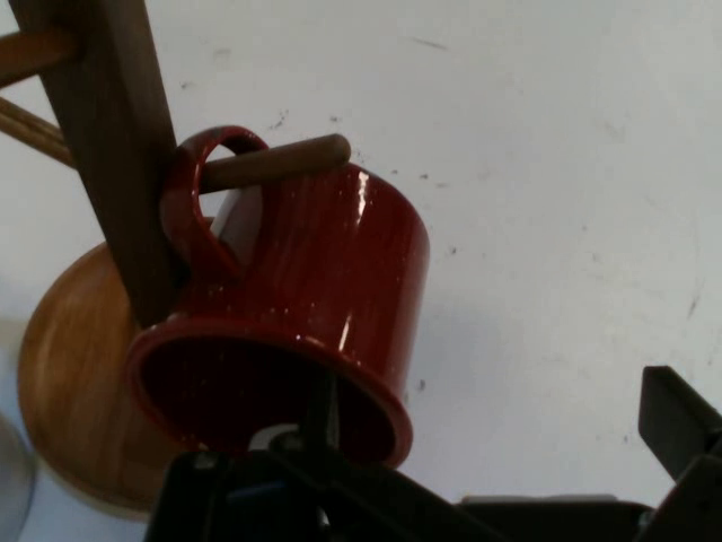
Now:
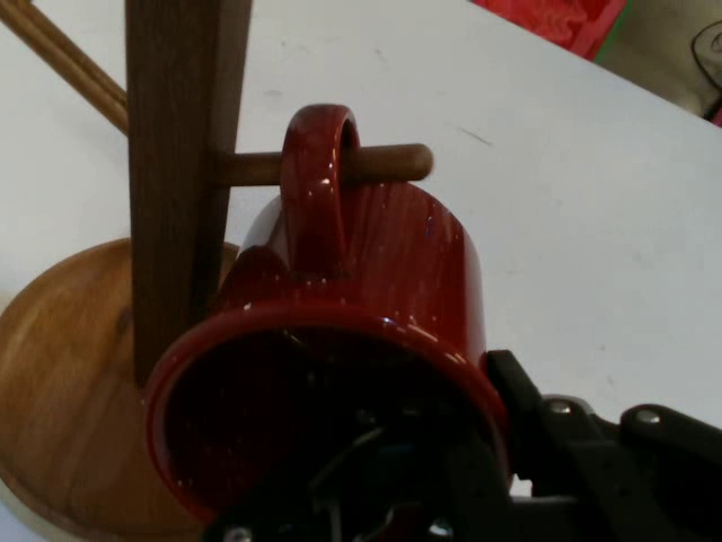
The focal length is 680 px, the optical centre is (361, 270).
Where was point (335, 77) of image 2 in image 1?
[280, 20]
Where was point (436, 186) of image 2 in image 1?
[398, 111]
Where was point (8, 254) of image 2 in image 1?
[16, 273]
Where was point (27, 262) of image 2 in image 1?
[35, 277]
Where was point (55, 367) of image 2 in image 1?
[84, 368]
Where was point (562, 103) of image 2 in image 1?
out of view
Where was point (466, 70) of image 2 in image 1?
out of view
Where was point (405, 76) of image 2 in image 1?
[349, 0]
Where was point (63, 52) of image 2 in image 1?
[3, 113]
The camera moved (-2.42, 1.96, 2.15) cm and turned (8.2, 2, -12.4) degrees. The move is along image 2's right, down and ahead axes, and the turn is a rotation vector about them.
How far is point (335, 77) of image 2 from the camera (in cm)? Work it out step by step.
In image 1: (280, 20)
Lens distortion: small
Corrected for the turn = (280, 20) rotated by (-8.2, -2, 12.4) degrees = (303, 111)
Shift in y = 111 - 77 = 34 px
Pixels from centre = 111 - 270 = -159 px
Depth = (focal length * move down - pixels from centre * move ahead) / shift = (680 * 1.96 - (-159) * 2.15) / 34 = (1332.8 - (-341.85)) / 34 = 1674.65 / 34 = 49.3 cm
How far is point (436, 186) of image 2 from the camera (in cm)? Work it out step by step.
In image 1: (398, 111)
Lens distortion: small
Corrected for the turn = (398, 111) rotated by (-8.2, -2, 12.4) degrees = (396, 219)
Shift in x = 396 - 436 = -40 px
Pixels from centre = 396 - 361 = 35 px
Depth = (focal length * move right - pixels from centre * move ahead) / shift = (680 * (-2.42) - 35 * 2.15) / (-40) = (-1645.6 - 75.25) / (-40) = -1720.85 / (-40) = 43.0 cm
